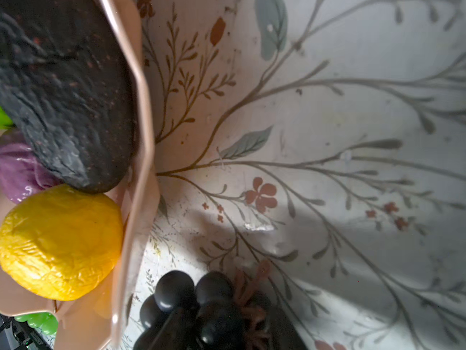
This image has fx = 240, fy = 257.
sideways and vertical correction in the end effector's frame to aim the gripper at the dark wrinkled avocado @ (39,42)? It's 7.0 cm to the left and 9.2 cm up in the gripper's frame.
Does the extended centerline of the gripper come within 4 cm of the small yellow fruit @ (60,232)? no
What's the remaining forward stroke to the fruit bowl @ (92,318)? I'd say 2.2 cm.
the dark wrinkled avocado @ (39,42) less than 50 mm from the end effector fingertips no
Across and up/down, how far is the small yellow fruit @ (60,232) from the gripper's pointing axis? The in-plane displacement from the gripper axis to the small yellow fruit @ (60,232) amounts to 7.6 cm to the left and 2.3 cm up.
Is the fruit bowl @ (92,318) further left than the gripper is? yes
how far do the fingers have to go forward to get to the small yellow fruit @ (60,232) 2.4 cm more.
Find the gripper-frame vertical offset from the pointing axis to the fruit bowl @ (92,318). The up/down move of the end effector in its own frame that lines it up with the fruit bowl @ (92,318) is 2.7 cm down.
